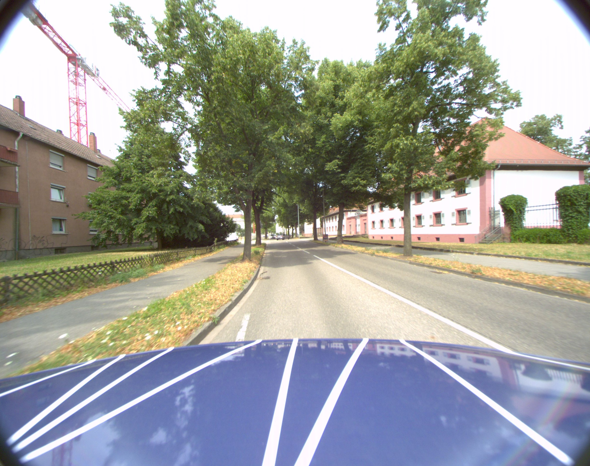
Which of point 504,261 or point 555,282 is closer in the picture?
point 555,282

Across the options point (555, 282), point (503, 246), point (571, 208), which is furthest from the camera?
point (503, 246)

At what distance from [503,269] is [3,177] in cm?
2899

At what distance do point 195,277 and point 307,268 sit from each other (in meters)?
5.09

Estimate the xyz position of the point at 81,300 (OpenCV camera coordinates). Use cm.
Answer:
(-545, 164, 525)

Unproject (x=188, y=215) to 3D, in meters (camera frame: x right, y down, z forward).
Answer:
(-10.81, -2.00, 20.78)

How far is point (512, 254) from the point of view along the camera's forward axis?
11.6 meters

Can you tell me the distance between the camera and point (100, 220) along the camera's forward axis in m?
16.4

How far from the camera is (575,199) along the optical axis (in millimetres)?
13167

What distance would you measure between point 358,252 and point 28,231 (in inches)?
974

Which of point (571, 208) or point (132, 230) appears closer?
point (571, 208)

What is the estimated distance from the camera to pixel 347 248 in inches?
788

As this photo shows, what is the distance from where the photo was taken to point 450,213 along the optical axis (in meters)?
22.7

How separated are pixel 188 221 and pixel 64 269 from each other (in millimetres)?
10385

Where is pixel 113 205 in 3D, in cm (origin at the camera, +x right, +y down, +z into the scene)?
(-1451, -237, 1645)

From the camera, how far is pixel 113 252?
19727 mm

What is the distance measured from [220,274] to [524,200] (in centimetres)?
2326

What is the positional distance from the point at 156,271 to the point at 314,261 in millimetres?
8302

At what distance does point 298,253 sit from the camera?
18001 millimetres

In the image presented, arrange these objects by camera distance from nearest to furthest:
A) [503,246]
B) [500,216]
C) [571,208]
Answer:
1. [571,208]
2. [503,246]
3. [500,216]

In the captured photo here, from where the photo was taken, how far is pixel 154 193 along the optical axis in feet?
56.7

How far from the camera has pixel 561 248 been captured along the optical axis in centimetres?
1324

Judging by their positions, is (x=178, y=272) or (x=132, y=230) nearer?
(x=178, y=272)
